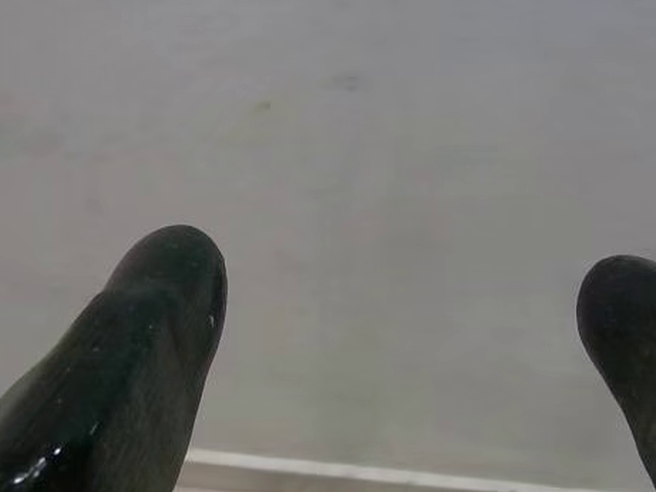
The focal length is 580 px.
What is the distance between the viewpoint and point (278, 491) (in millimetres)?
865

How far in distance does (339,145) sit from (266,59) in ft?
0.30

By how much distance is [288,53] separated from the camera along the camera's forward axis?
1.487 ft

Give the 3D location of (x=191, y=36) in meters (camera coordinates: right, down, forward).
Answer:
(-0.105, -0.163, 0.456)

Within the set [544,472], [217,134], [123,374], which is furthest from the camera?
[544,472]

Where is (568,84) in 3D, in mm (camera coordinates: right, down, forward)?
(187, -126, 437)

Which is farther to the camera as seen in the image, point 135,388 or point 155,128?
point 155,128

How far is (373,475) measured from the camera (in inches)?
32.39

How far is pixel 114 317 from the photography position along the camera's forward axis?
0.07 meters

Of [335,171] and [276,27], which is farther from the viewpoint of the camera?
[335,171]

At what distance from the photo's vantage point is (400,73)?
1.476ft

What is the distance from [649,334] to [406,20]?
390mm

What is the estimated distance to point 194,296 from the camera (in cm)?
8.5

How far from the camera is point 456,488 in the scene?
81.1 cm

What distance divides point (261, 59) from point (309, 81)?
0.136ft

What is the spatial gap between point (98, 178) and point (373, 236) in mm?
262

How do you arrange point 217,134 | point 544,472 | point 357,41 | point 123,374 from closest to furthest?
1. point 123,374
2. point 357,41
3. point 217,134
4. point 544,472

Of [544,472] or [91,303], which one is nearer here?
[91,303]

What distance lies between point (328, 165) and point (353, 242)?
0.09 metres

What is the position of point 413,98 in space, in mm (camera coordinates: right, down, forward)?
(69, -118, 462)

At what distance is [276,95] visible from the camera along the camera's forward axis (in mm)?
478

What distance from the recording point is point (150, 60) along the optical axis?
18.63 inches

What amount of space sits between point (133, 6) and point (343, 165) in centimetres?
20.5
